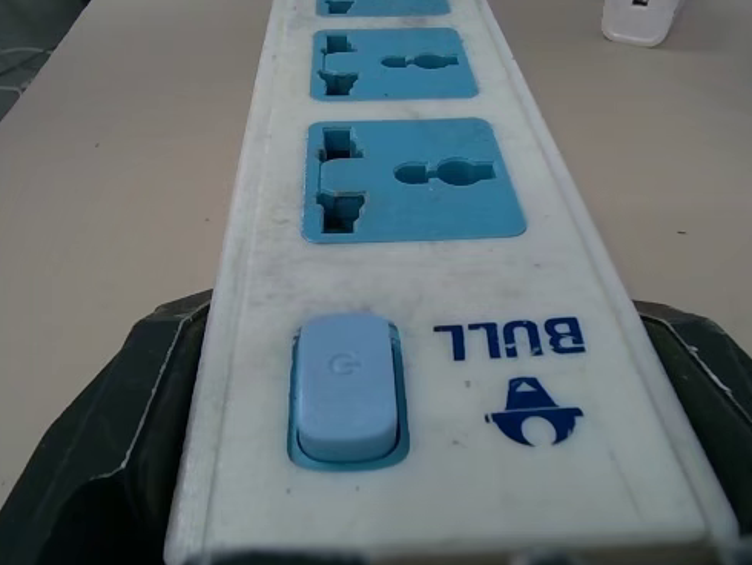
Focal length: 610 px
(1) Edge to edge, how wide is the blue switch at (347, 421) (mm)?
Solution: My estimate is 11 mm.
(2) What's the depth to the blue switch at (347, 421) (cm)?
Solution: 6.1 cm or so.
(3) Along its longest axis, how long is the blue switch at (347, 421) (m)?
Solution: Roughly 0.016 m.
